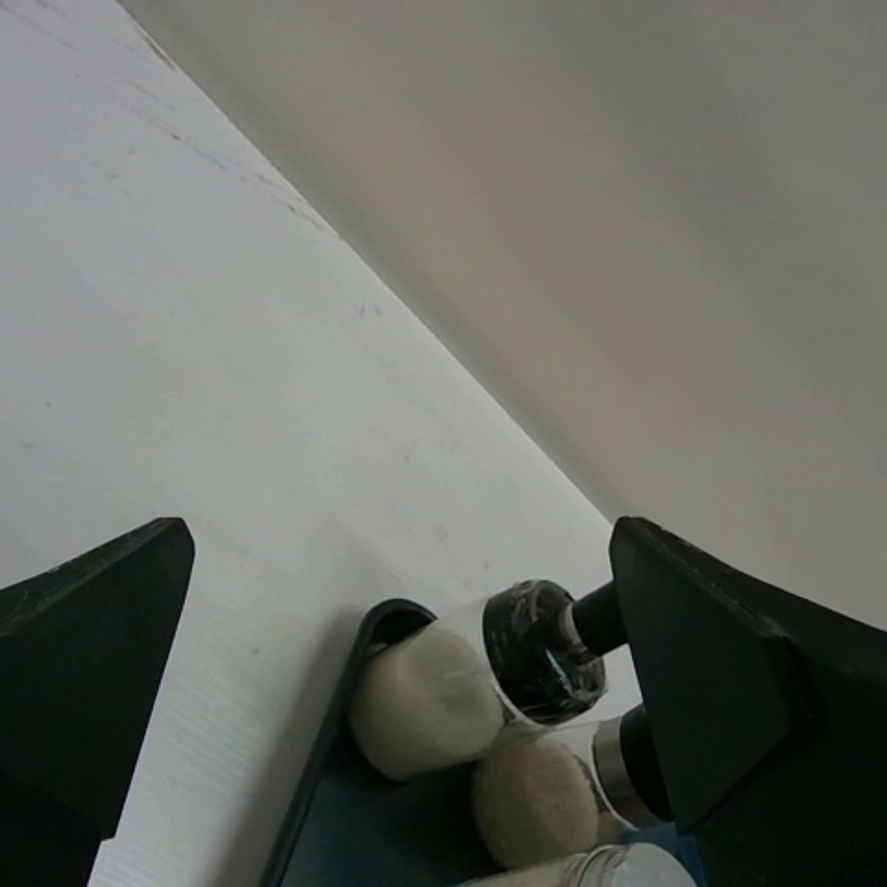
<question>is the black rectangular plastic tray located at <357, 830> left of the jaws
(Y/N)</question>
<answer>Y.</answer>
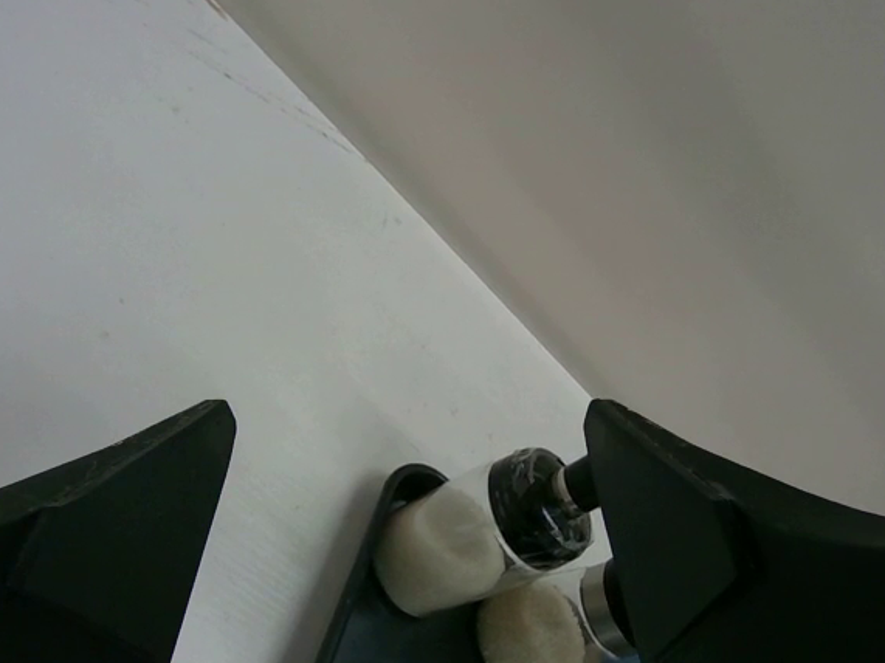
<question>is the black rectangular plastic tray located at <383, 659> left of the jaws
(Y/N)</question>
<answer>Y.</answer>
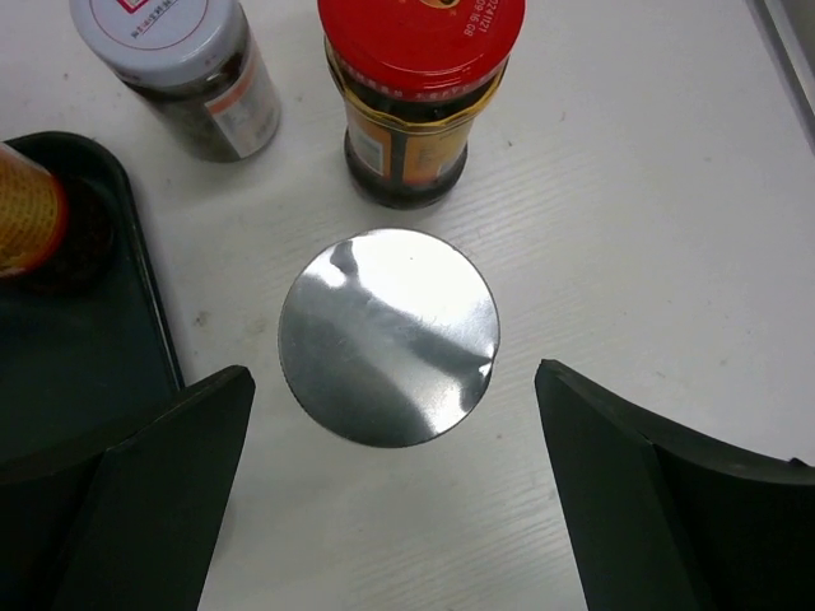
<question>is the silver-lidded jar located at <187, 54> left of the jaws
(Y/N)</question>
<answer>Y.</answer>
